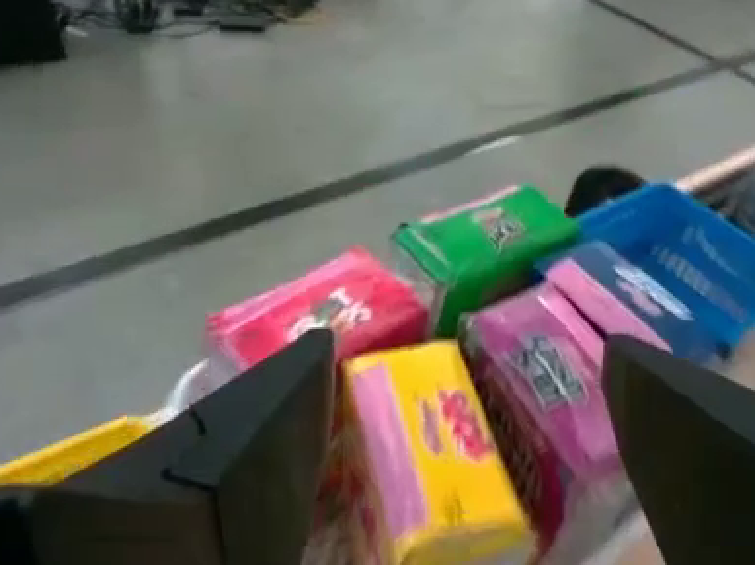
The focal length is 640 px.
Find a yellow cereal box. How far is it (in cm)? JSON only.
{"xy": [439, 527], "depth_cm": 16.0}
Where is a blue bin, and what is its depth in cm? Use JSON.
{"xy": [734, 281], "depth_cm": 39.5}
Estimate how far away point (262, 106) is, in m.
2.176
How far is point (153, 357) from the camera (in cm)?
136.2
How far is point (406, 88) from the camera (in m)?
2.357
